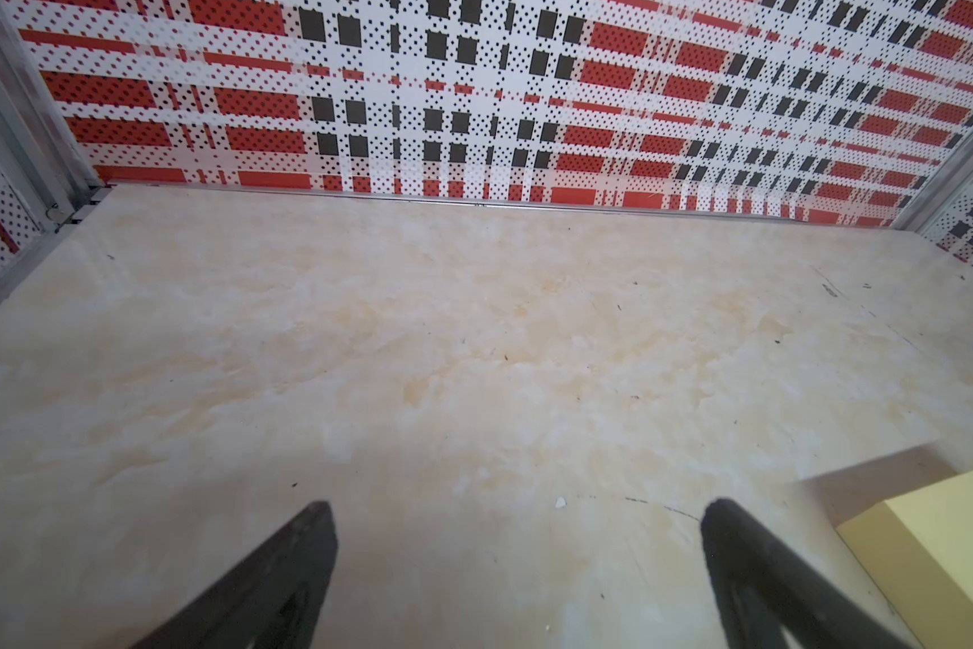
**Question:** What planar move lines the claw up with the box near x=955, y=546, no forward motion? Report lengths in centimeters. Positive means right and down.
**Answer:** (+23.6, +11.3)

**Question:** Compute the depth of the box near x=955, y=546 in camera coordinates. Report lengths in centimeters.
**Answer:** 20.5

